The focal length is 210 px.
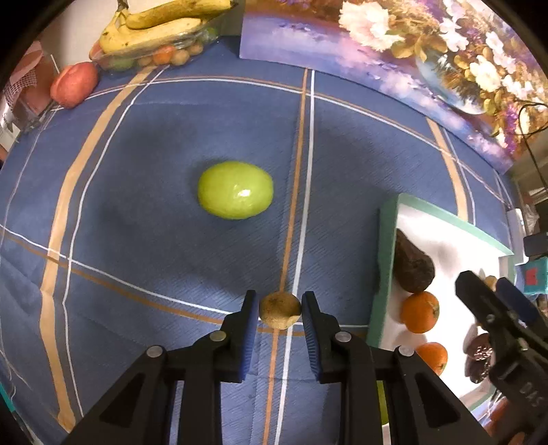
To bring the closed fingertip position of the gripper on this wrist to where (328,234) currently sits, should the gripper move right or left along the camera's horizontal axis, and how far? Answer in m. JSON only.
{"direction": "right", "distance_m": 0.039}

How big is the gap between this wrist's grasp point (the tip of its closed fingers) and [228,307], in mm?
35

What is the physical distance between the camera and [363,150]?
178 mm

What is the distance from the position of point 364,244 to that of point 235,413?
168 millimetres

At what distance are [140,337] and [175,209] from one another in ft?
0.331

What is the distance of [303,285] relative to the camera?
0.146 metres

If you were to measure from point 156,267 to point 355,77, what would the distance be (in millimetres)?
315

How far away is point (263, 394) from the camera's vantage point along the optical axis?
0.124 meters

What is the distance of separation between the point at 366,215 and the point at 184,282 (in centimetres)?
15.0

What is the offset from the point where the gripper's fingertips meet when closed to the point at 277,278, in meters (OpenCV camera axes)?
(0.000, -0.008, 0.014)

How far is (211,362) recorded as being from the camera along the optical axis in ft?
0.199

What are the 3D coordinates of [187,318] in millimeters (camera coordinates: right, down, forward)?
(-62, 54, 129)

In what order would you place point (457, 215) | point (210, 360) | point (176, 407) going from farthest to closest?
point (457, 215) → point (176, 407) → point (210, 360)

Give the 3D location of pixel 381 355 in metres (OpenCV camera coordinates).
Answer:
(0.041, 0.045, 0.066)

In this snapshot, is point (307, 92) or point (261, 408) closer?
point (261, 408)

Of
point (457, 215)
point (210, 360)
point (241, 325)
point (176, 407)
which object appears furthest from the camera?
point (457, 215)

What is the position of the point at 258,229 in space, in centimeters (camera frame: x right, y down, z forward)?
(-1.3, -0.7, 14.9)

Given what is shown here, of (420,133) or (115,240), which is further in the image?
(420,133)

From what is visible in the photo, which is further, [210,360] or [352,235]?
[352,235]

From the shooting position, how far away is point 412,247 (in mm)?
139

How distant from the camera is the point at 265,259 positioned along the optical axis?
146mm

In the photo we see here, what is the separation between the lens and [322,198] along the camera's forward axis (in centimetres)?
16.1

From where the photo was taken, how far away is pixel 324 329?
0.081 m

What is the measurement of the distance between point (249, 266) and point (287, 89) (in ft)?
0.618

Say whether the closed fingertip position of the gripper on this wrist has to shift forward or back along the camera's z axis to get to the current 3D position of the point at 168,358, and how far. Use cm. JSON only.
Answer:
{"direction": "back", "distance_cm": 6.8}

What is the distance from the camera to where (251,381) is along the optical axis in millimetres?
125

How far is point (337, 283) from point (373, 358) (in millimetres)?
85
